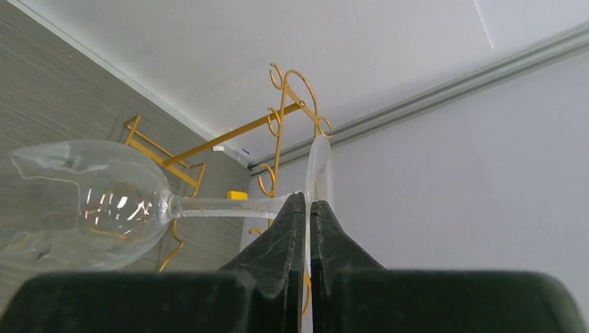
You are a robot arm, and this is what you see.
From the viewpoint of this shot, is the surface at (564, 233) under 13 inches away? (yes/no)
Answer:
No.
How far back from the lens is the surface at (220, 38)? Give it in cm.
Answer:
Seen from the camera, the surface at (220, 38) lies at a depth of 66.2 centimeters.
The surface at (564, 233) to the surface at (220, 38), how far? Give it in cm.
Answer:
Measured in 3D, the distance from the surface at (564, 233) to the surface at (220, 38) is 60.1 centimeters.
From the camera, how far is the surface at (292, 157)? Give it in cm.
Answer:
The surface at (292, 157) lies at roughly 90.1 centimeters from the camera.
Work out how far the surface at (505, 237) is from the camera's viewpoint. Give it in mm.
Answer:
The surface at (505, 237) appears at a camera distance of 548 millimeters.
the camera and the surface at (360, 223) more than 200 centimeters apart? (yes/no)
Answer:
No.
